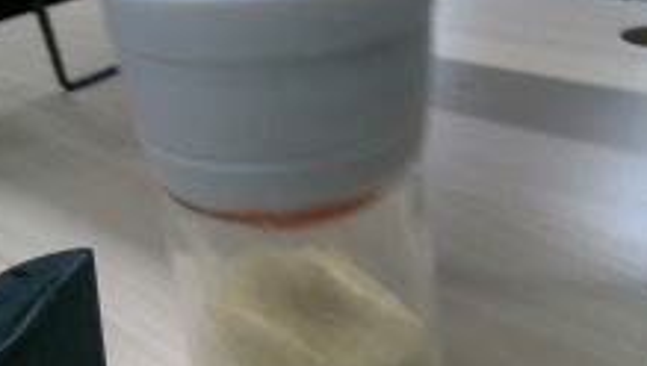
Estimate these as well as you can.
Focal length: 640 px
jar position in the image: column 317, row 323
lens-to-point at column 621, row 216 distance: 35.4 centimeters.
